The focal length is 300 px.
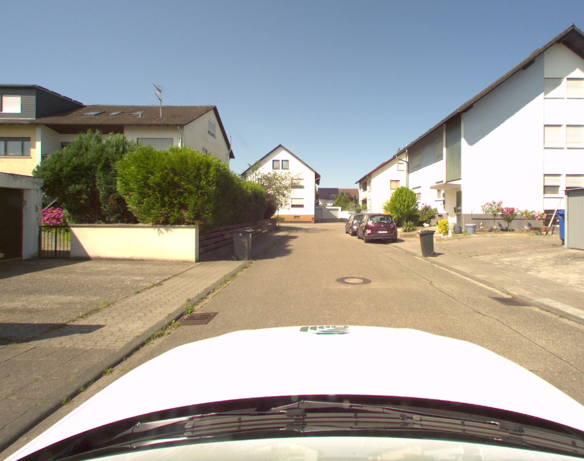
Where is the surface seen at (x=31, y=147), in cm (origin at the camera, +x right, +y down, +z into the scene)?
(-2025, -653, 2537)

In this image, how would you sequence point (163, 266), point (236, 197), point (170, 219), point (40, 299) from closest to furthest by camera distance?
point (40, 299), point (163, 266), point (170, 219), point (236, 197)

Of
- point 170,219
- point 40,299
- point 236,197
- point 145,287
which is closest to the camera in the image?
point 40,299

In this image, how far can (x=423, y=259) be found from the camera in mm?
10056

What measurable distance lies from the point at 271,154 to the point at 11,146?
27302mm

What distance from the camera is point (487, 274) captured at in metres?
7.21

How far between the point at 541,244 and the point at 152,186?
1402 centimetres

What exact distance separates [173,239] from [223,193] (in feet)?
7.87

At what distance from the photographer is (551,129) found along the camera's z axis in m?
15.5

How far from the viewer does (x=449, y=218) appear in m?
18.4

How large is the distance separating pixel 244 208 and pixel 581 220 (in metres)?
13.4

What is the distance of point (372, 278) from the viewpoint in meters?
6.87

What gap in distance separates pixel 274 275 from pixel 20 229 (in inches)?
320

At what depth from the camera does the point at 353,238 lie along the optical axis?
747 inches

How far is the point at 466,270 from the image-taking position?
7.99 m

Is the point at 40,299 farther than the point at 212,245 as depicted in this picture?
No

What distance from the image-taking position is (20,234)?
32.5ft

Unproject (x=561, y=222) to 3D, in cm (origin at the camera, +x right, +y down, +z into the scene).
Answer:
(1021, -28, 1042)

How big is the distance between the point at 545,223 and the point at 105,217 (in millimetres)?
21518

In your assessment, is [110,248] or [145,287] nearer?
[145,287]

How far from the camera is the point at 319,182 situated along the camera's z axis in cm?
5465

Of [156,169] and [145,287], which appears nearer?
[145,287]

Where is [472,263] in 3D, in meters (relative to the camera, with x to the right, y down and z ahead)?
(5.61, 1.00, 8.89)
